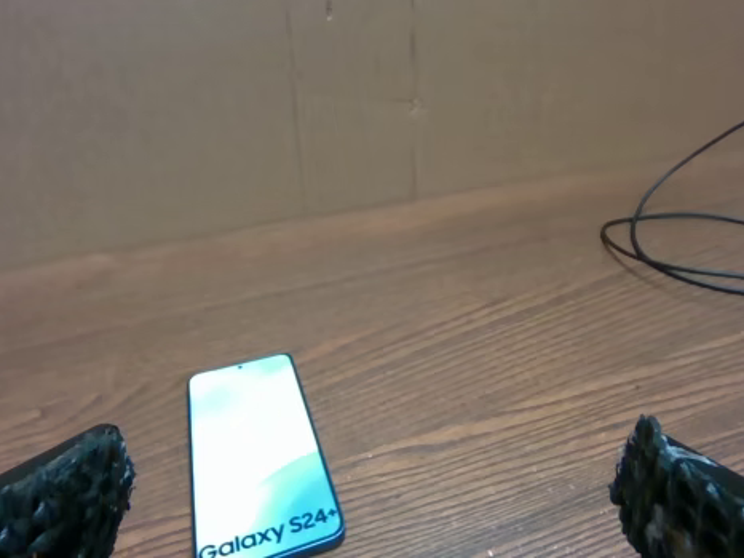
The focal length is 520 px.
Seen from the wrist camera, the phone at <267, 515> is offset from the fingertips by 6 centimetres left.
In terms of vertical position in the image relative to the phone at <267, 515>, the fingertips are further up.
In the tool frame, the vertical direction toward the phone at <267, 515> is down.
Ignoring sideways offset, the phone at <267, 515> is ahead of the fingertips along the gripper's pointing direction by 11 centimetres.
